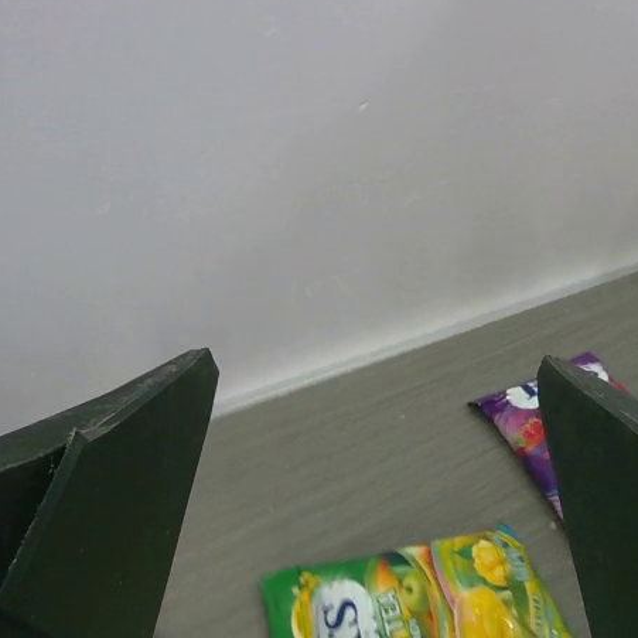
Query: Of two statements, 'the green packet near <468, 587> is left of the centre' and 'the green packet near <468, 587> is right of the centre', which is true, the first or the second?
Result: The second.
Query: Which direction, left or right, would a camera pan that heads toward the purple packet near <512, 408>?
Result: Right.
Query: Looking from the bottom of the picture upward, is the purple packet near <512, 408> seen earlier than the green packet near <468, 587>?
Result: No.
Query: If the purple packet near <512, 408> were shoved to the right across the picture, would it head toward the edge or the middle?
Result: The edge.
